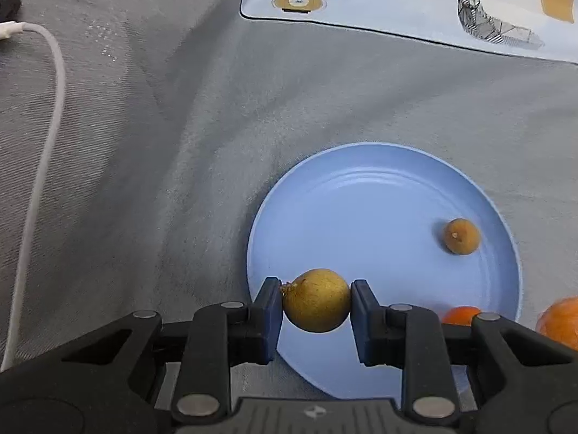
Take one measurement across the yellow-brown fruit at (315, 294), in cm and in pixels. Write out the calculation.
Real size ≈ 2.2 cm
Edge pixels: (313, 269), (319, 332)
Apparent size = √((319 - 313)² + (332 - 269)²) = 63 px
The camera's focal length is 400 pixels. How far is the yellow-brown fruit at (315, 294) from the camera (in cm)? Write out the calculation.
Distance = focal length · real size / apparent size = 400 · 2.2 / 63 = 14.0 cm
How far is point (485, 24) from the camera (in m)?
0.460
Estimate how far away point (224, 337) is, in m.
0.085
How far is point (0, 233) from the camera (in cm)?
13.1
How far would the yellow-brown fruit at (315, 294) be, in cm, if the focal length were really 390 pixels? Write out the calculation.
Distance = focal length · real size / apparent size = 390 · 2.2 / 63 = 13.6 cm
